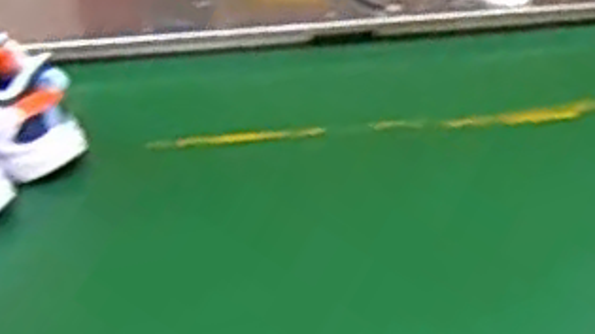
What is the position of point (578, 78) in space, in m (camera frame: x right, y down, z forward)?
(0.298, -0.094, 1.139)

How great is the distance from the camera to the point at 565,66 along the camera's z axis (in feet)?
3.751

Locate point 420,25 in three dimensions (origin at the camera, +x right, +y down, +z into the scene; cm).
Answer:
(13.2, -15.2, 116.3)

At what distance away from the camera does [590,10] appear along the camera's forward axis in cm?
117.0

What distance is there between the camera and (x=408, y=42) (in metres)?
1.162

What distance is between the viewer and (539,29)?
3.831ft

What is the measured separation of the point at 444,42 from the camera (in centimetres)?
115.7

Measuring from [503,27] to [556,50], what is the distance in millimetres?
62

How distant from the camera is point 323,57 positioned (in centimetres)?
112.2

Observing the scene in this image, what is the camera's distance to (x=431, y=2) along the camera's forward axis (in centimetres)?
118.3

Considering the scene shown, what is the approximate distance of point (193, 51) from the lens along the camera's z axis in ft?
3.509

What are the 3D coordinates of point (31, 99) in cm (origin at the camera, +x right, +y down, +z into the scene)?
(-21.6, -5.5, 88.1)

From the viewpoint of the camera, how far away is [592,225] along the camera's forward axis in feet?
3.694
